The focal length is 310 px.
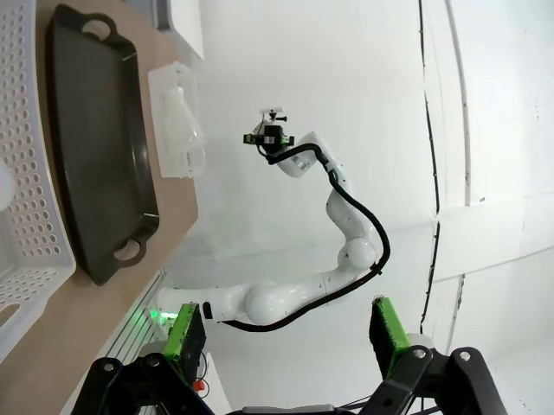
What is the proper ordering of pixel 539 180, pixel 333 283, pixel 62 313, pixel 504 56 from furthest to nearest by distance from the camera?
pixel 539 180 → pixel 504 56 → pixel 333 283 → pixel 62 313

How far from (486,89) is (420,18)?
557 mm

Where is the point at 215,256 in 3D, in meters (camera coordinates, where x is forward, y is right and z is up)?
(1.770, -0.353, -0.255)

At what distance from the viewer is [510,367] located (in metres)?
2.028

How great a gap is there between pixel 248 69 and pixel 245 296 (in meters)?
1.081

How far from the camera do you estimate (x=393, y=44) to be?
139.3 centimetres

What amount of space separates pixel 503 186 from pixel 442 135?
22.47 inches

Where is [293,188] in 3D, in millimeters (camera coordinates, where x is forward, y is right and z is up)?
(1646, 90, 121)

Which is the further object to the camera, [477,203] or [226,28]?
[477,203]

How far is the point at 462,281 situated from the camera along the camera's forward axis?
1.785m

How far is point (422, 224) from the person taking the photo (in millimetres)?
1663

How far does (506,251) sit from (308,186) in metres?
1.451

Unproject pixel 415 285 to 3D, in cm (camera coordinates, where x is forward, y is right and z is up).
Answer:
(178.1, 86.1, -45.7)

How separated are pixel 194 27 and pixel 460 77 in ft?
4.565

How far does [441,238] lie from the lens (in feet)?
5.494

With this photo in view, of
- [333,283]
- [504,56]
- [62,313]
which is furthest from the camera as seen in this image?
[504,56]

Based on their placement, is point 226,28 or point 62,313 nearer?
point 62,313

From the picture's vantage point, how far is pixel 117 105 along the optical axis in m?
0.510

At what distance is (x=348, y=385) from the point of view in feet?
6.557

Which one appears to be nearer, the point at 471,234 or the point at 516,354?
the point at 471,234

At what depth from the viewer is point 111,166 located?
479 millimetres

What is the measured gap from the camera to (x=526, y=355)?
205.1 centimetres

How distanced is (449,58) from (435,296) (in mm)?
1451
